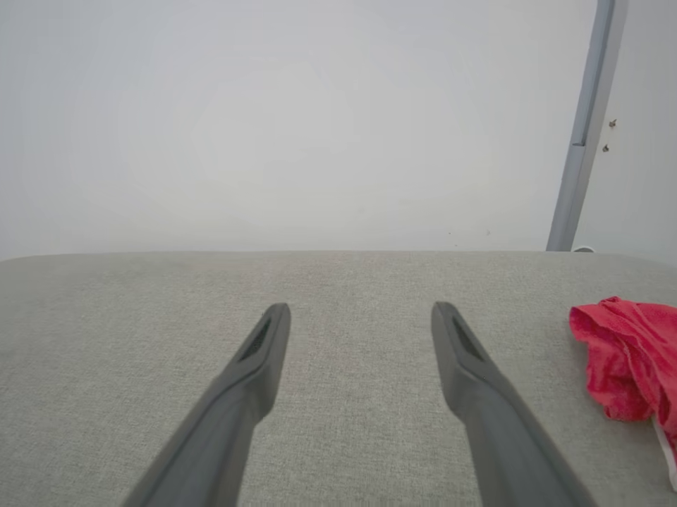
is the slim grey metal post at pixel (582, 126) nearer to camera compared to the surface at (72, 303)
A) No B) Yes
A)
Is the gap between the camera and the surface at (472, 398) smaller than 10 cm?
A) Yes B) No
A)
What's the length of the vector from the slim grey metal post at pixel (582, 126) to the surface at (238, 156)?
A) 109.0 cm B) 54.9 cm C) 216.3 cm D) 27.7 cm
B)
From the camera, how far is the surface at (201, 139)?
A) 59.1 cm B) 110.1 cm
A)
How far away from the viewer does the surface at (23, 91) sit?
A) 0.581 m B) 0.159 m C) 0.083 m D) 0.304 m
A)
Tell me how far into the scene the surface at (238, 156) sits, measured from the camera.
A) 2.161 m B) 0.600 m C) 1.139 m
B)
